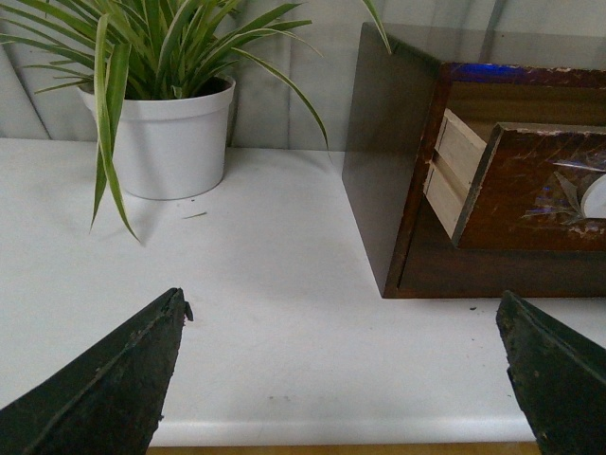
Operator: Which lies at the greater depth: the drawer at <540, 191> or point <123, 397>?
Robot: drawer at <540, 191>
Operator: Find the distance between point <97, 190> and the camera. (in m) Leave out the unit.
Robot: 0.348
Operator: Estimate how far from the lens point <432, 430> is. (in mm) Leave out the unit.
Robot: 255
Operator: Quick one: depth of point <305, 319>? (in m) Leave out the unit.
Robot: 0.327
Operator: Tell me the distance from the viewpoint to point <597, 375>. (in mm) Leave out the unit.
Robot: 70
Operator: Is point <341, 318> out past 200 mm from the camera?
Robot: yes
